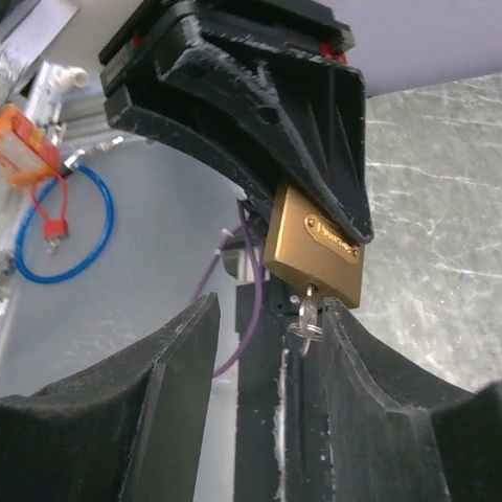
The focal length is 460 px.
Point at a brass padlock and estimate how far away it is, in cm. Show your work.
Pixel: (309, 256)
Endpoints: (286, 283), (335, 228)
Size in the image = sqrt((335 - 286)**2 + (283 - 228)**2) = 74 px
Actual size ~ 3.4 cm
Distance = focal length * actual size / size in the image = 460 * 3.4 / 74 = 21.1 cm
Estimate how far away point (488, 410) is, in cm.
3.3
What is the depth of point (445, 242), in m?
0.563
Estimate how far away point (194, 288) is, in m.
0.615
